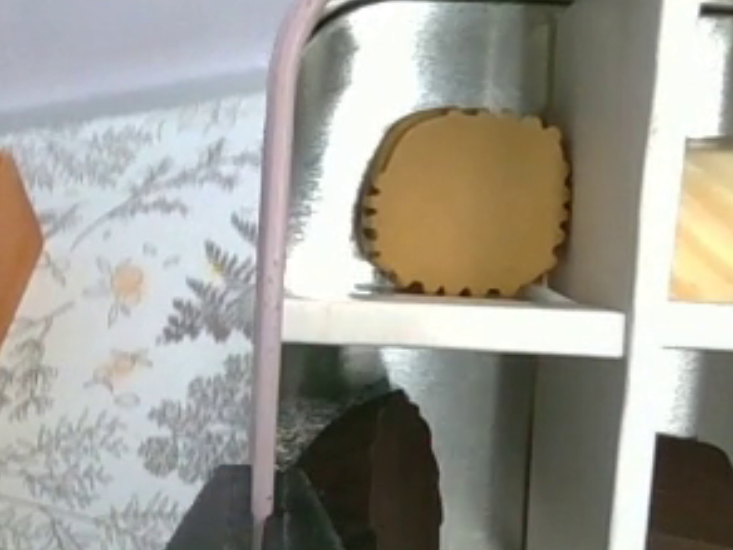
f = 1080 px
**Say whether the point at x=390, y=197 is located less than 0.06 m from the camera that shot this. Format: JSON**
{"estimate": false}

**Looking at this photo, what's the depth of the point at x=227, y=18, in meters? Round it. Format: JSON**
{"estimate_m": 0.50}

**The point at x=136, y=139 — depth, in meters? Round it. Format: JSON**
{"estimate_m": 0.48}

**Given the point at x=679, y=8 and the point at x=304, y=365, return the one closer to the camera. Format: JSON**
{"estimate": "point at x=679, y=8"}

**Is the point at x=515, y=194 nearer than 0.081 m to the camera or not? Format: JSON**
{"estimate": false}

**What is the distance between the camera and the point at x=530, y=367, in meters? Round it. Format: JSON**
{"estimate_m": 0.17}

